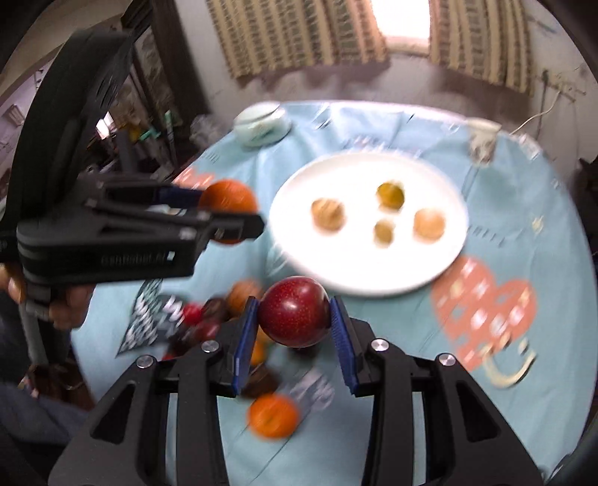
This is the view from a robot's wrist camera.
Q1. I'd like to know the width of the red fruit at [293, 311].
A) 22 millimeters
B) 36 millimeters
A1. B

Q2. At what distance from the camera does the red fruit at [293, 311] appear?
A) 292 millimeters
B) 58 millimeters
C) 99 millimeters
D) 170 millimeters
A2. C

